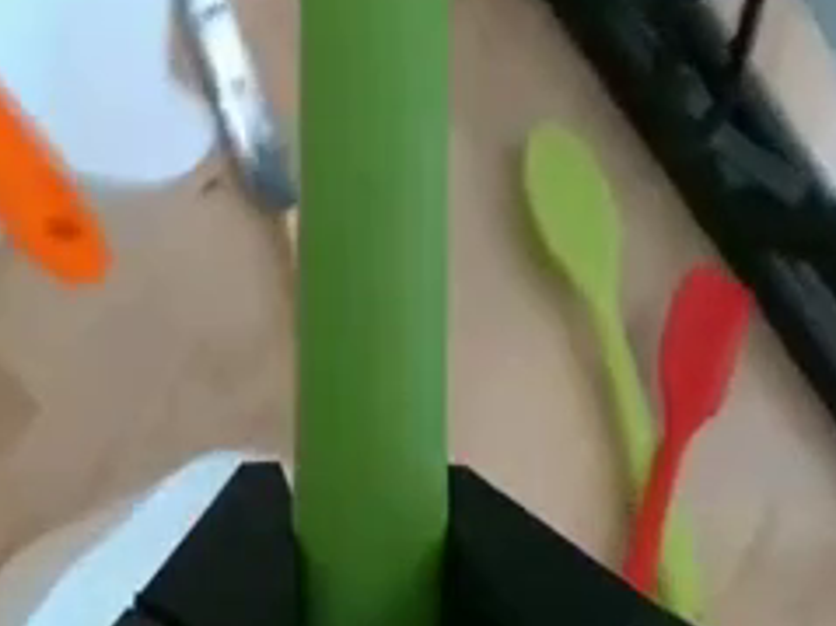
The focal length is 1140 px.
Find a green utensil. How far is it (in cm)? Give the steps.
Position in the image: (376, 124)
Edges: (295, 297), (445, 297)
Size in pixels = 445 − 295 = 150 px
True size ≈ 1.1 cm
Distance from the camera = focal length × true size ÷ size in pixels = 1140 × 1.1 ÷ 150 = 8.4 cm
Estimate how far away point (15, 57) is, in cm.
32.9
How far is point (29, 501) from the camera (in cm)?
30.3
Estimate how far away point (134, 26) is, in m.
0.299
